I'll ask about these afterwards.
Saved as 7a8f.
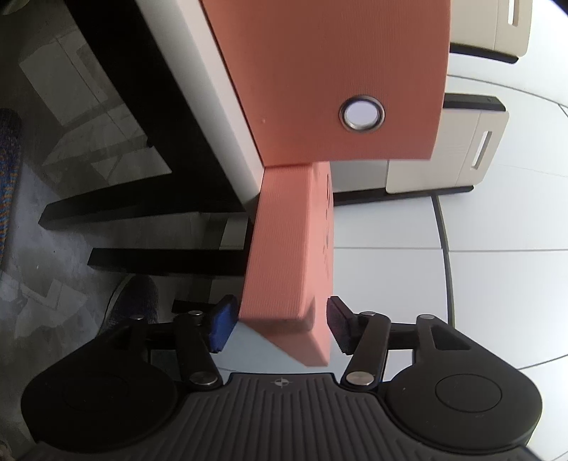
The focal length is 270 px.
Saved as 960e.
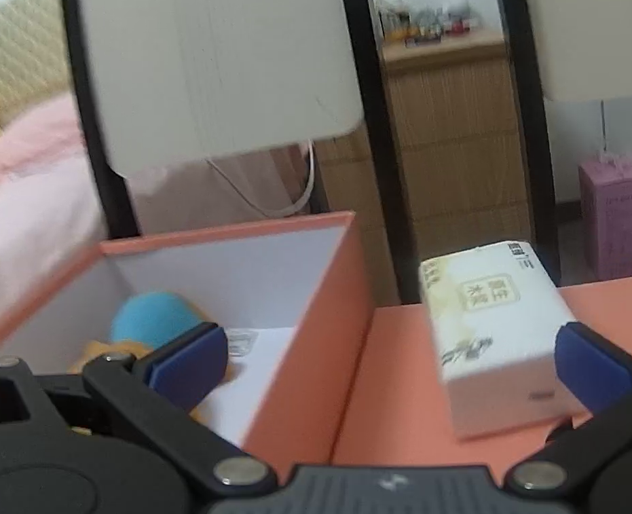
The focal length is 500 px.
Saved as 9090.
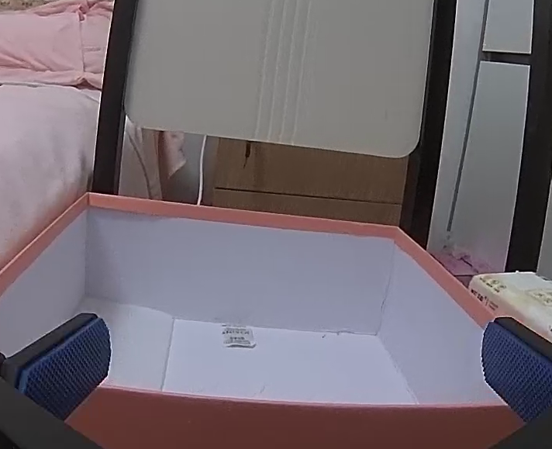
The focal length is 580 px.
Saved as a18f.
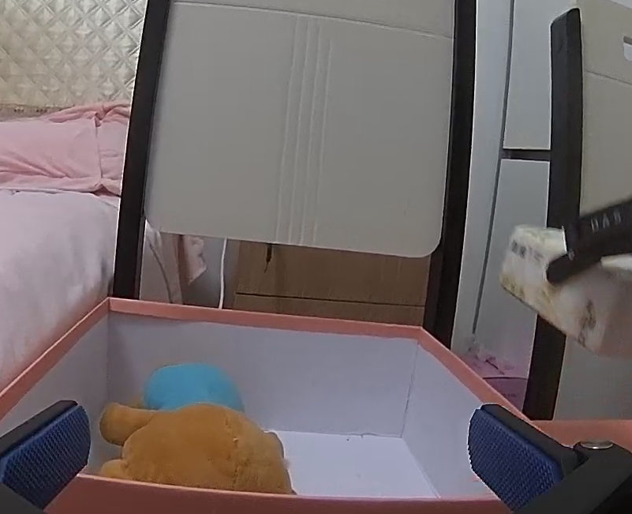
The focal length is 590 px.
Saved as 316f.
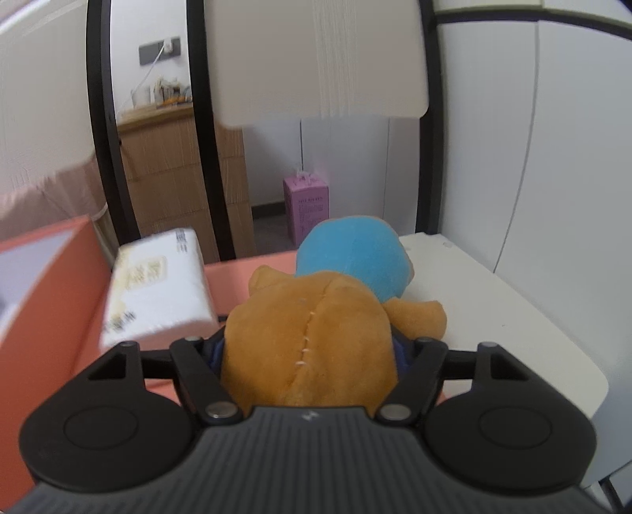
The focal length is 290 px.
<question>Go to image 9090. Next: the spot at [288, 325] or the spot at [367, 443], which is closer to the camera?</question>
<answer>The spot at [367, 443]</answer>
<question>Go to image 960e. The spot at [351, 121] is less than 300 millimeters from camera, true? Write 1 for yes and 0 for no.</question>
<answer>0</answer>
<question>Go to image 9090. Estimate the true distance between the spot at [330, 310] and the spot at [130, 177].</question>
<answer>333 millimeters</answer>
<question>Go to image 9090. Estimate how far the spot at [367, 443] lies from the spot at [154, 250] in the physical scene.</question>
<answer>354 millimeters</answer>
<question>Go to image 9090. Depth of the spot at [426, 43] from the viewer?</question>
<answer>554 millimeters</answer>
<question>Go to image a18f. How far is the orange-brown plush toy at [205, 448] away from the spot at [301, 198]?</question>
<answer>284 millimeters</answer>
